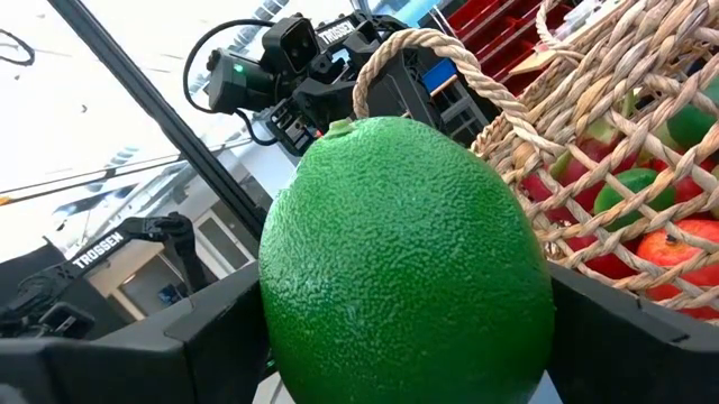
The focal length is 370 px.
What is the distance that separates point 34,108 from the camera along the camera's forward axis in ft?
9.46

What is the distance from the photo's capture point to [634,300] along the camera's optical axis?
2.86 inches

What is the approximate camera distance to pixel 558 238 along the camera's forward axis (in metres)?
0.23

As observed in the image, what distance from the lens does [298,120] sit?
37.9cm

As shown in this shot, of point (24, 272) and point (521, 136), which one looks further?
point (24, 272)

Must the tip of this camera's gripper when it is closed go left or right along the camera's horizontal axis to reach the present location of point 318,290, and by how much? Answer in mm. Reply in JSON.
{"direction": "left", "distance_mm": 18}

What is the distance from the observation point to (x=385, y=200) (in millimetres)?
68

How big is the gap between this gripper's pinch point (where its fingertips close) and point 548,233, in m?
0.16

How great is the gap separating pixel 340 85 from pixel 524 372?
12.86 inches

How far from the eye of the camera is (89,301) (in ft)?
6.40

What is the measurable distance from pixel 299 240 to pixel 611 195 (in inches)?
7.63

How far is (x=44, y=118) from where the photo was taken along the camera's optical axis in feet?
9.79

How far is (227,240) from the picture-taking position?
5.05 metres

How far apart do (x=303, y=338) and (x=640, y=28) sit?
21.9 cm

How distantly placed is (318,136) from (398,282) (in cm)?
35.0

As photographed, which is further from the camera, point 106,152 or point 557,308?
point 106,152

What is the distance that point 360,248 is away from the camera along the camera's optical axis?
0.06 metres

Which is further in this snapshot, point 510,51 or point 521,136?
point 510,51

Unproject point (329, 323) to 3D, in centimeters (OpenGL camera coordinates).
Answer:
(-0.5, -2.1, -6.4)

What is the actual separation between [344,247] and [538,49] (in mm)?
2944

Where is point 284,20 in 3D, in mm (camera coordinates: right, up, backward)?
(-83, 201, -396)

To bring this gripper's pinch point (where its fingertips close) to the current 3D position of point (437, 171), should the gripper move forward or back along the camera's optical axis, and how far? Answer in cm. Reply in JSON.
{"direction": "back", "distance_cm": 3.8}

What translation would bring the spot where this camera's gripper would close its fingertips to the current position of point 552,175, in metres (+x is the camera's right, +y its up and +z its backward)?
(0.103, 0.035, -0.105)

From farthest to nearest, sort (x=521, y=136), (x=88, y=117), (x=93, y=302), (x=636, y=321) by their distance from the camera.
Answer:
(x=88, y=117)
(x=93, y=302)
(x=521, y=136)
(x=636, y=321)

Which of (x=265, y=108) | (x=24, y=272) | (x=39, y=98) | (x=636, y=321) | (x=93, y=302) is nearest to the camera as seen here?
(x=636, y=321)

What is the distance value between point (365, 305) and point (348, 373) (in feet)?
0.04

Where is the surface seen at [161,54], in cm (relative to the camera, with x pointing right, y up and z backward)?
(-192.3, 144.1, -347.1)
